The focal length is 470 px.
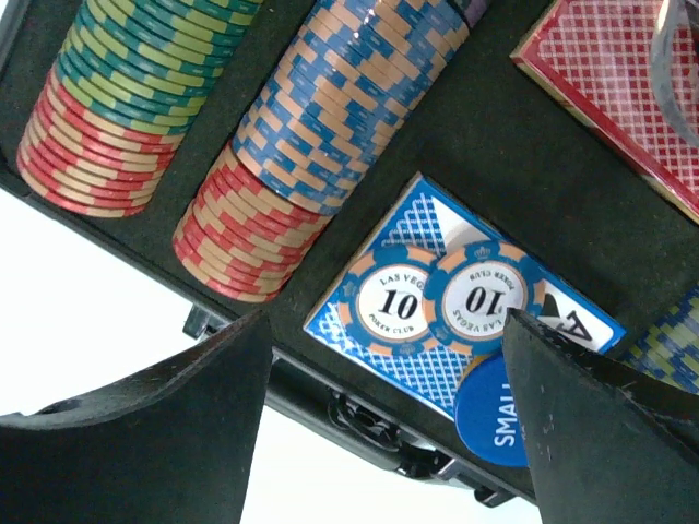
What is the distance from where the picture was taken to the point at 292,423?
25.3cm

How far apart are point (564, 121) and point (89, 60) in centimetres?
13.4

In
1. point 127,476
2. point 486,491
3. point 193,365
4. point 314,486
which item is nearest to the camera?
point 127,476

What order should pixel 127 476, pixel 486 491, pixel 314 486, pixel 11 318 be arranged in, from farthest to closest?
pixel 314 486 > pixel 11 318 > pixel 486 491 > pixel 127 476

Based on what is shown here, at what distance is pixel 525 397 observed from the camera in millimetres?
115

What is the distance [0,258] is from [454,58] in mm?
218

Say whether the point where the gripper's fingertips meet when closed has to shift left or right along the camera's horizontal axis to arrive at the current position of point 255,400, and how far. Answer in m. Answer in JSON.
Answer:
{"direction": "left", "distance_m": 0.036}

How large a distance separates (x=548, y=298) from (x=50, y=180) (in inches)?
6.13

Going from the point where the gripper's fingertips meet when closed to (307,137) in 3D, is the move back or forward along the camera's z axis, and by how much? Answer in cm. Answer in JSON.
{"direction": "back", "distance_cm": 2.0}

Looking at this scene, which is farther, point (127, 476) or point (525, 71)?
point (525, 71)

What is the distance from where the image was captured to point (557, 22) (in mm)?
122

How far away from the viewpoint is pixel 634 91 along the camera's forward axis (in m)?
0.126

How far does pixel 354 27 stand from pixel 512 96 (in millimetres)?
52

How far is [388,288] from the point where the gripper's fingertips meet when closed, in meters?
0.009

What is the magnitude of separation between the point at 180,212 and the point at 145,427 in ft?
0.329

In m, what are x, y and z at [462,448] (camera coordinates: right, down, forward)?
(0.046, 0.075, 0.186)

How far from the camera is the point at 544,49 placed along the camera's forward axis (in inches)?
4.87

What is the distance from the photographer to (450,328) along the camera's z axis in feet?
0.493

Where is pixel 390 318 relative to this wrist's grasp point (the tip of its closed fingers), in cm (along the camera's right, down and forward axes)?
(0.2, 0.1, 0.5)

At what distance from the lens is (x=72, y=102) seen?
0.435ft

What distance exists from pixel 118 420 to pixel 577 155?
0.456 feet

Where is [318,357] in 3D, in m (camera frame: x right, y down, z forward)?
(-0.011, 0.035, 0.175)

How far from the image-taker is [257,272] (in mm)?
148

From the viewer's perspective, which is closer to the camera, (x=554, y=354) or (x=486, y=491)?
(x=554, y=354)

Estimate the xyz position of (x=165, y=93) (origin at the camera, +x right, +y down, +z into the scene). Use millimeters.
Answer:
(-50, -46, 134)

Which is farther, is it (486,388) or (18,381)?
(18,381)

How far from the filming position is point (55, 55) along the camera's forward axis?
0.144 meters
